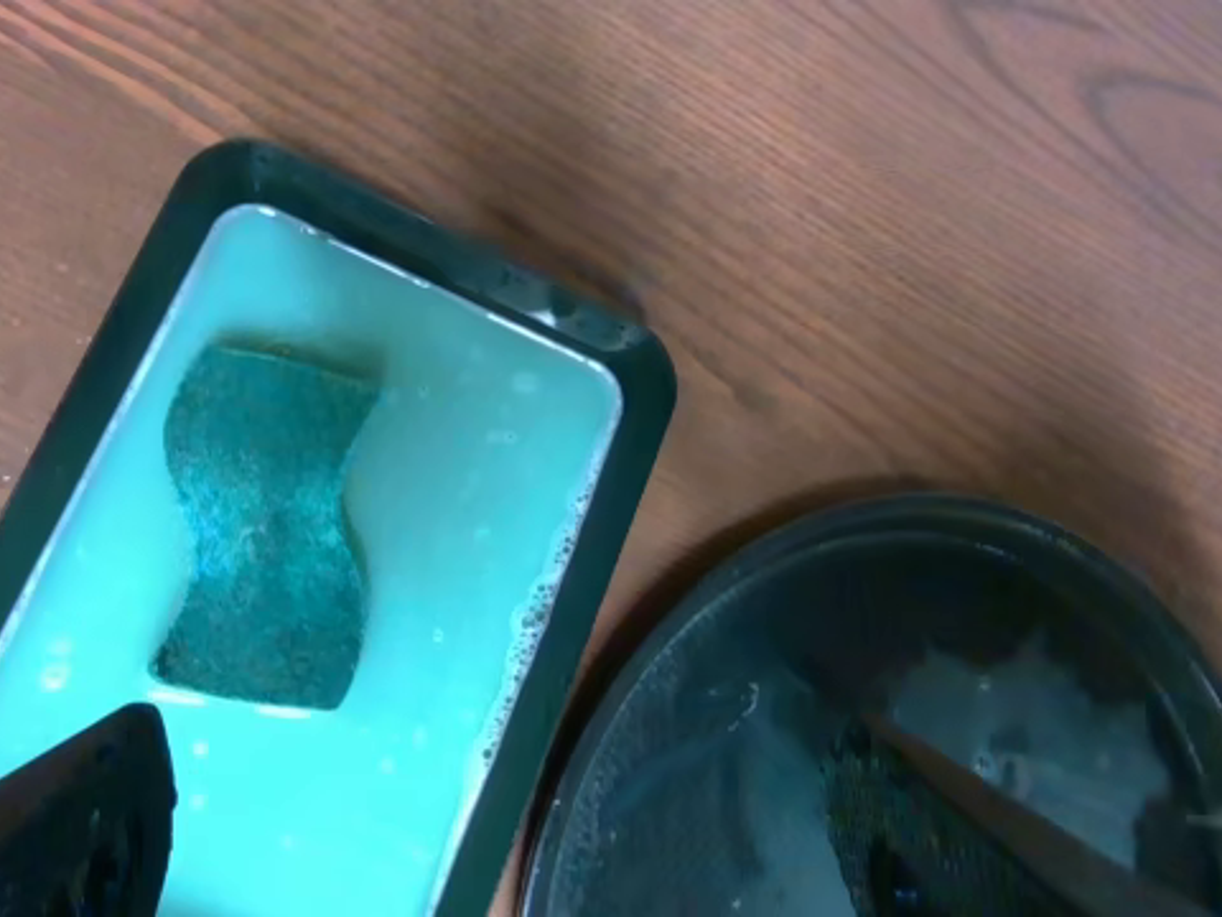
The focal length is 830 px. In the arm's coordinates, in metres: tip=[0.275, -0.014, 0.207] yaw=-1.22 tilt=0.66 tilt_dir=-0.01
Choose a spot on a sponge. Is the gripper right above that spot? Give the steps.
Sponge: pixel (271, 531)
Where the gripper would land: (346, 641)
Gap right in the image ≈ -0.026 m
Gap up in the image ≈ 0.036 m
Image right, in the arm's axes = (cos(yaw), sin(yaw)) = (cos(-1.22), sin(-1.22)) = (0.344, -0.939)
Image up, in the arm's axes = (-sin(yaw), cos(yaw)) = (0.939, 0.344)
Move = gap right * image right + gap up * image up = -0.026 * (0.344, -0.939) + 0.036 * (0.939, 0.344) = (0.025, 0.037) m
Goal = tip + move = (0.275, -0.014) + (0.025, 0.037) = (0.300, 0.023) m
Length of the move = sqrt(0.025^2 + 0.037^2) = 0.045 m
Lined up (within 0.02 m)? 0.045 >= 0.02, so no
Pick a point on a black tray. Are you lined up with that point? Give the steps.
Black tray: pixel (724, 714)
Where the gripper would land: (346, 641)
Gap right in the image ≈ 0.151 m
Gap up in the image ≈ -0.032 m
Image right, in the arm's axes = (cos(yaw), sin(yaw)) = (cos(-1.22), sin(-1.22)) = (0.344, -0.939)
Image up, in the arm's axes = (-sin(yaw), cos(yaw)) = (0.939, 0.344)
Move = gap right * image right + gap up * image up = 0.151 * (0.344, -0.939) + (-0.032) * (0.939, 0.344) = (0.022, -0.153) m
Goal = tip + move = (0.275, -0.014) + (0.022, -0.153) = (0.297, -0.167) m
Length of the move = sqrt(0.022^2 + (-0.153)^2) = 0.155 m
Lined up (within 0.02 m)? 0.155 >= 0.02, so no
